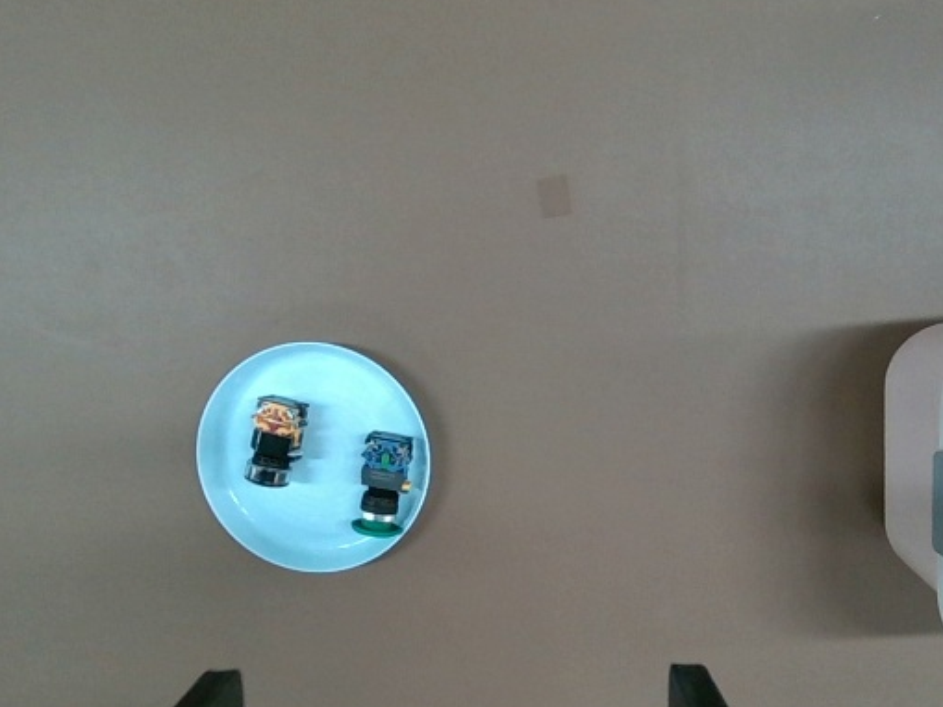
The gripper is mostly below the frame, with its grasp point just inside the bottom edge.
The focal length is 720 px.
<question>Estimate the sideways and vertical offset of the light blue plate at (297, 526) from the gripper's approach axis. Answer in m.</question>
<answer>0.159 left, 0.069 down</answer>
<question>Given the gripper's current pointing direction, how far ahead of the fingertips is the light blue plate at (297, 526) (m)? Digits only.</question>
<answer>0.410</answer>
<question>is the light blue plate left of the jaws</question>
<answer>yes</answer>
